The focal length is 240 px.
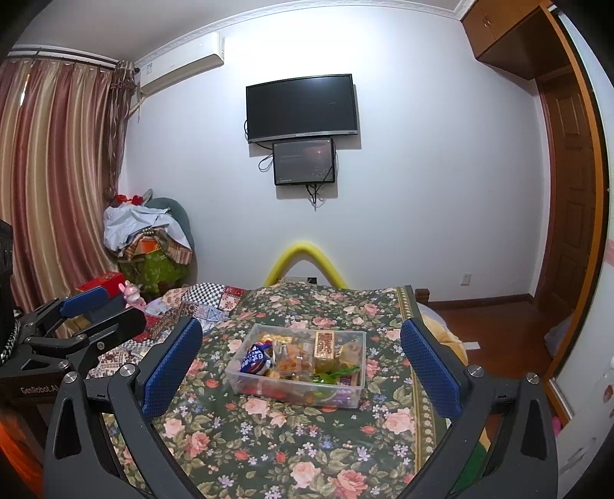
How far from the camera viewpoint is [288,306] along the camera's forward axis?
73.3 centimetres

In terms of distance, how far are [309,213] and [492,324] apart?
1.652 metres

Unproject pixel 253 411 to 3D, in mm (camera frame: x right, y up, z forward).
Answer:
(-88, -292, 370)

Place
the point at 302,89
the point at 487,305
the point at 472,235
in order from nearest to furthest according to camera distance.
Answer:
the point at 302,89, the point at 472,235, the point at 487,305

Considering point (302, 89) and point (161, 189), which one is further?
point (161, 189)

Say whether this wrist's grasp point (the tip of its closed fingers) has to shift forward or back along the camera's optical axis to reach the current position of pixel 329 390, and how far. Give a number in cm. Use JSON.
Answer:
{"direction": "forward", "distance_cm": 22.2}

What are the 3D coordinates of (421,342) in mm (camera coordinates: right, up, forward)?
(54, -39, 90)

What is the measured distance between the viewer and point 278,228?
1.660 m

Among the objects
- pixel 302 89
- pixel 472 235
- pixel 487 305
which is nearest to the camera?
pixel 302 89

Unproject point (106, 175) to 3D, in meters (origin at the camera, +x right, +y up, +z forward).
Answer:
(-1.699, 0.698, 1.471)

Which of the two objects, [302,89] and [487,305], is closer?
[302,89]

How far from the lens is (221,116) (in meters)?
1.482

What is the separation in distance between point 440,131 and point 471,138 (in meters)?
0.262

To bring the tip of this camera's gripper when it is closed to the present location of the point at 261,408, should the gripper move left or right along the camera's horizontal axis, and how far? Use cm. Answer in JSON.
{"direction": "left", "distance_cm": 7.4}

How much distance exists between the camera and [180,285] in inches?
68.75

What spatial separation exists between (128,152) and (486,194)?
310.5 centimetres

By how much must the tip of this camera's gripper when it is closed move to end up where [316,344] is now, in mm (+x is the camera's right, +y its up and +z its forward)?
(30, -135, 308)

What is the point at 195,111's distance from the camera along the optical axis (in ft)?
4.918

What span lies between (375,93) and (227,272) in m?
1.722

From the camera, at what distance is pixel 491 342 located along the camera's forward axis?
1151 millimetres

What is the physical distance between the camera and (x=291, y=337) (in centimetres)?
51.5

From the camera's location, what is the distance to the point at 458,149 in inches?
49.44

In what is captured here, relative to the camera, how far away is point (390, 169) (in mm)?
1405

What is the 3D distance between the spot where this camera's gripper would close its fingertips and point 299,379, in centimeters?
31.6

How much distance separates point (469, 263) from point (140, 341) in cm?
213.2

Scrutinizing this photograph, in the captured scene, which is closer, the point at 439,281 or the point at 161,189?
the point at 439,281

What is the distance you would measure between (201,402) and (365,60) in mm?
1948
